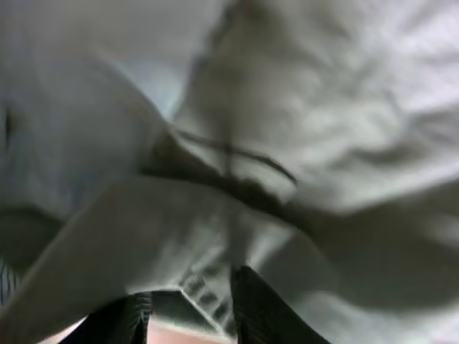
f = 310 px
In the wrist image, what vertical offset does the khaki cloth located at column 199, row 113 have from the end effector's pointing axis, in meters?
Shift 0.043m up to line up.
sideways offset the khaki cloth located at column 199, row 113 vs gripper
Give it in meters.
It comes to 0.004m to the right.
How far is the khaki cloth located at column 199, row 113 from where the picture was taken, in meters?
It's about 0.106m away.
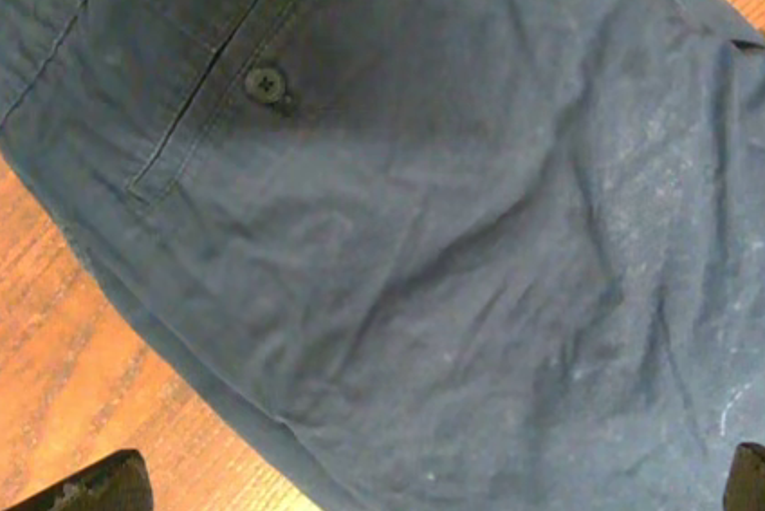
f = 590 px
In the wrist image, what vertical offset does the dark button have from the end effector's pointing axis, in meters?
Shift 0.046m up to line up.
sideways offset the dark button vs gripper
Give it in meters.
It comes to 0.069m to the left.
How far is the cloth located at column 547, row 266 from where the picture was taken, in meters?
It's about 0.248m away.
